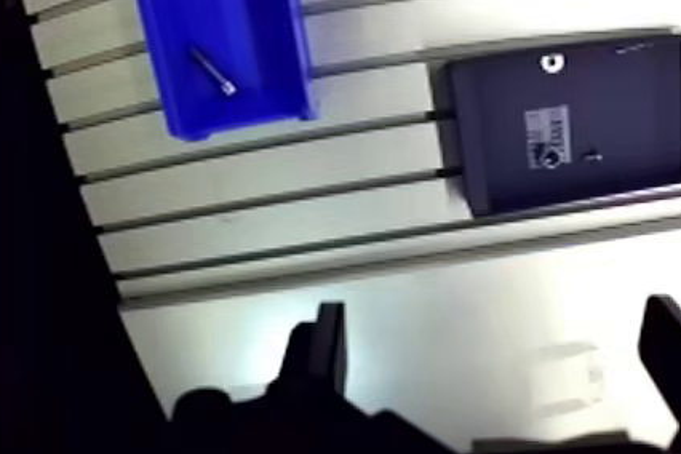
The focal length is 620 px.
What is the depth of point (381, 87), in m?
0.470
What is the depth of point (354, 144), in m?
0.491
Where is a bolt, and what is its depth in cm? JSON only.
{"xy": [210, 72], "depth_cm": 44.7}
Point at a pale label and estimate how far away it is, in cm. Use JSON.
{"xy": [544, 136], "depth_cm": 48.5}
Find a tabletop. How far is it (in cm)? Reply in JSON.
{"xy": [275, 176], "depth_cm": 50.0}
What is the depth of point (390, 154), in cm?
49.6
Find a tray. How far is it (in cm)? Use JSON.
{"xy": [643, 114], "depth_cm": 47.7}
